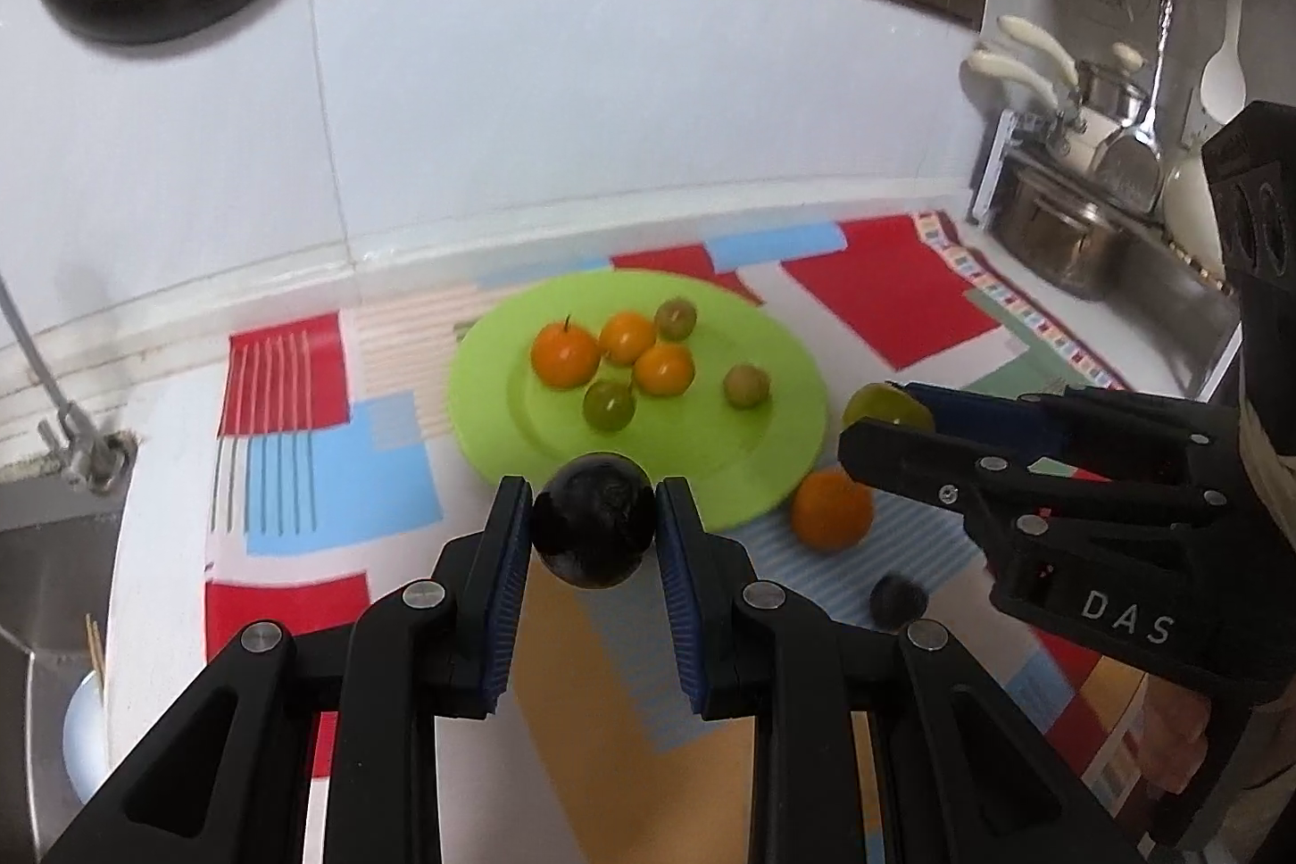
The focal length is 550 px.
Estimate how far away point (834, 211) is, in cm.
48.5
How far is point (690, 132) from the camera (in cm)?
39.8
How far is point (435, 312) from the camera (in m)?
0.36
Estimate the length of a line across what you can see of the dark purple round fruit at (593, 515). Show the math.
Physical span ≈ 3.0 cm
Edges: (593, 453), (593, 590)
Apparent span = 590 − 453 = 137 px
